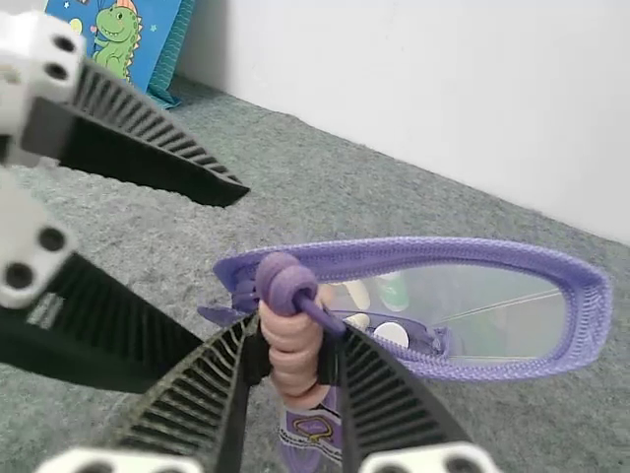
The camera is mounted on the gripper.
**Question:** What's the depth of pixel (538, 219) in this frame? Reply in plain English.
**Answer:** Maybe 489 millimetres.

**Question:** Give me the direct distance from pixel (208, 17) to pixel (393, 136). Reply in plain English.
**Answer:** Somewhere around 283 millimetres.

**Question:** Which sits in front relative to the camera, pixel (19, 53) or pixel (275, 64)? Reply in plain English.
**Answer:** Pixel (19, 53) is the nearer one.

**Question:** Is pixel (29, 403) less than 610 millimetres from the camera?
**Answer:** yes

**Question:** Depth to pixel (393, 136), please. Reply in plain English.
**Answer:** Approximately 538 millimetres.

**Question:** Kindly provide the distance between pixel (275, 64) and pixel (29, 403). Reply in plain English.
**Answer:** It comes to 447 millimetres.

